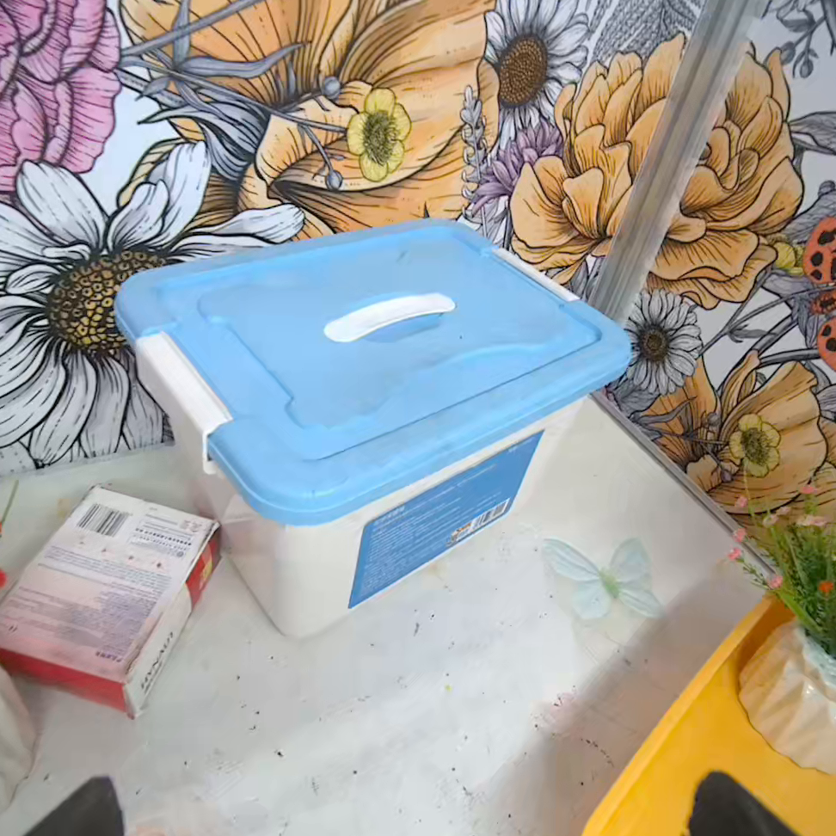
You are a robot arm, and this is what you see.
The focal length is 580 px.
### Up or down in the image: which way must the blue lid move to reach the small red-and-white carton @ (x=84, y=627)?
Down

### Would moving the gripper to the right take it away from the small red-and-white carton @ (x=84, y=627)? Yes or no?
Yes

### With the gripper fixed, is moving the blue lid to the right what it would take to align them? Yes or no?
Yes

